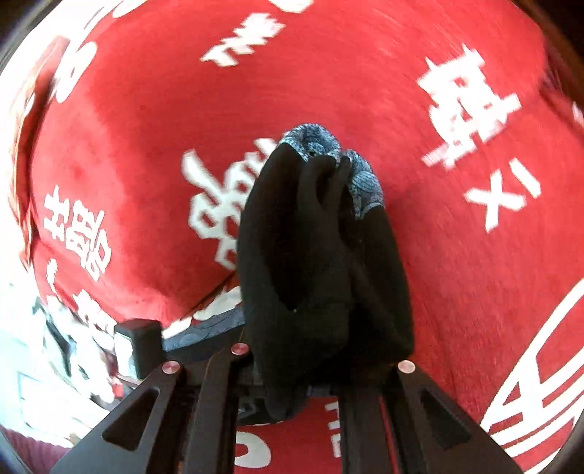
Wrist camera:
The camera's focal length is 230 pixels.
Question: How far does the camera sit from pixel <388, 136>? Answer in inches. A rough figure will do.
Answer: around 8 in

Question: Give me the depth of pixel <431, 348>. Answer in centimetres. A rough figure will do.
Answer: around 17 cm

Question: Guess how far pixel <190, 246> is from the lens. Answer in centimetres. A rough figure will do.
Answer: around 31 cm

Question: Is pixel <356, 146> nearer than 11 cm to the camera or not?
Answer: no

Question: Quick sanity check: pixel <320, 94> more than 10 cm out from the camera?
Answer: yes

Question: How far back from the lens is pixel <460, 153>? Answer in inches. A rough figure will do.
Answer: around 8 in

